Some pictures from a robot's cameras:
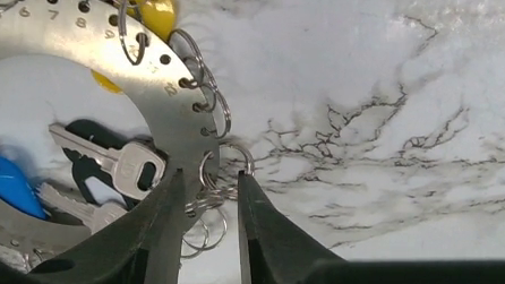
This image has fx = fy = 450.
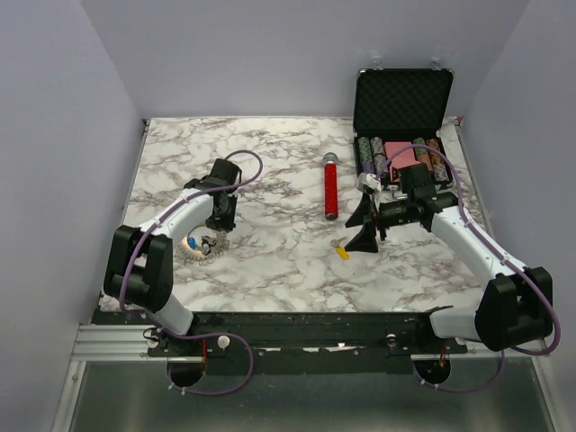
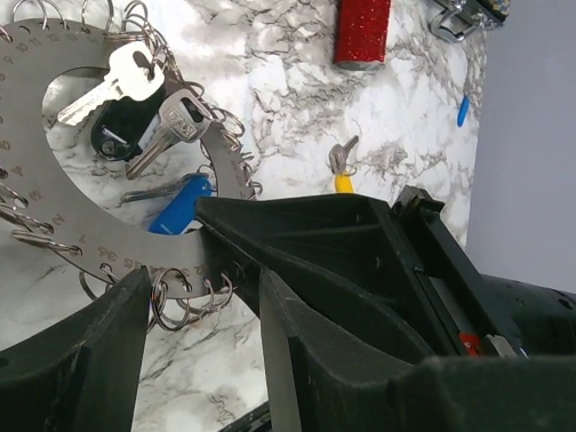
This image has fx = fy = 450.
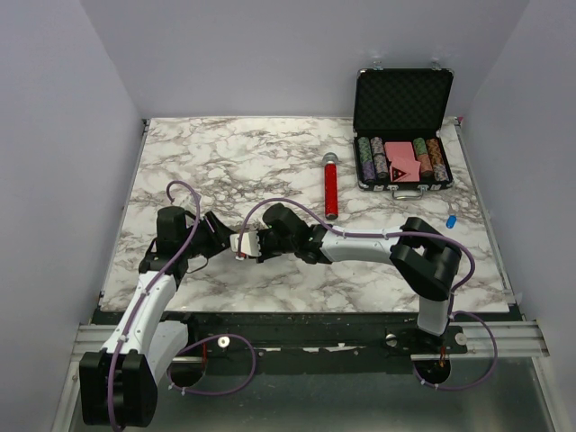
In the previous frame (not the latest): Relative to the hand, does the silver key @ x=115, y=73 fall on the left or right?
left
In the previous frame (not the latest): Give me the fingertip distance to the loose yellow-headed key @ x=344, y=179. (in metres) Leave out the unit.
0.30
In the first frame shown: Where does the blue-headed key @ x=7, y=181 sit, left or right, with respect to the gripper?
left
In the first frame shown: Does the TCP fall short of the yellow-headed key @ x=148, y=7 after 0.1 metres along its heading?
No.
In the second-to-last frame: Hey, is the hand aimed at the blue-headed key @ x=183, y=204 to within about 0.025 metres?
No.
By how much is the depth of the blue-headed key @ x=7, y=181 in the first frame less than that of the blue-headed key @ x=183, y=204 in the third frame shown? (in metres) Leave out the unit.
0.05
